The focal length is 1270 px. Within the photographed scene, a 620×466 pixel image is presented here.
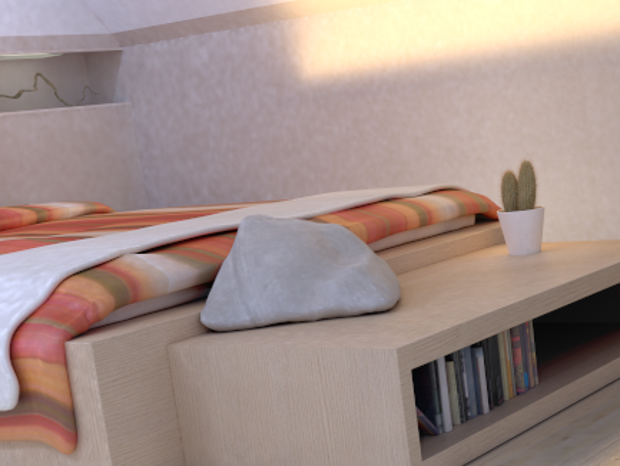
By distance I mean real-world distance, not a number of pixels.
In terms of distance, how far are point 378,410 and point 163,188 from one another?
14.8 feet

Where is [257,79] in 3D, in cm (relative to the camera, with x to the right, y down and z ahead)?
(-25, -75, 644)

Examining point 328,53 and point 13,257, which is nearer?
point 13,257

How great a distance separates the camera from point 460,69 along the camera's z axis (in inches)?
224

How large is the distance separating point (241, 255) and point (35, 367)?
59 centimetres

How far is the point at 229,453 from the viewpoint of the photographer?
286 cm

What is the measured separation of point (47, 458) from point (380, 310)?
825 millimetres

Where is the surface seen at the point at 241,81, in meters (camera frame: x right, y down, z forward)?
(-0.33, -0.75, 6.51)

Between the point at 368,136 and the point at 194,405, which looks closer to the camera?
the point at 194,405

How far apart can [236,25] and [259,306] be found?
3.67 meters

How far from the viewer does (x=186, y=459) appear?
295 centimetres

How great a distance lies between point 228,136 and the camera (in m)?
6.62

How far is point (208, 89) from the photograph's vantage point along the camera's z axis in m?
6.65

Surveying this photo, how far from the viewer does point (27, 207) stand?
5173 mm

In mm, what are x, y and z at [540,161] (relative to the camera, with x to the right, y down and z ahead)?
(1002, -313, 5506)

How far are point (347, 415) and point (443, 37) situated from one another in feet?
11.1

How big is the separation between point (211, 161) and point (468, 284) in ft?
11.8

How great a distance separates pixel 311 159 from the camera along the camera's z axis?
6.30 m

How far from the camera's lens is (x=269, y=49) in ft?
20.9

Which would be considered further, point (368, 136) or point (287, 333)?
point (368, 136)

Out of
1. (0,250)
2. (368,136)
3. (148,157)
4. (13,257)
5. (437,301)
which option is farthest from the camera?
(148,157)

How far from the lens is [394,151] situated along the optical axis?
19.6 feet

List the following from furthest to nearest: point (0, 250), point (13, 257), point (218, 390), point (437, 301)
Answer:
point (0, 250), point (13, 257), point (437, 301), point (218, 390)
